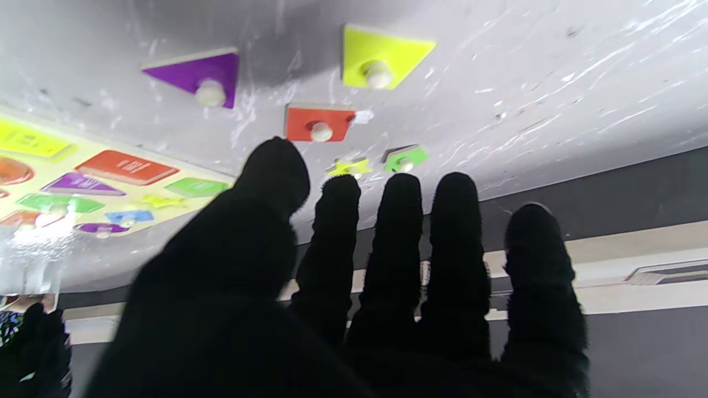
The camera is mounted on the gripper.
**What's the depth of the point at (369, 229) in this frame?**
That's 571 mm.

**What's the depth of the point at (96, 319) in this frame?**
That's 806 mm.

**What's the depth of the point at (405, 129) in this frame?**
That's 232 mm.

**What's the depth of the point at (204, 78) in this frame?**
That's 150 mm.

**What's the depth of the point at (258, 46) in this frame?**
That's 139 mm.

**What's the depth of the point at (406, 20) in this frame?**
That's 137 mm.

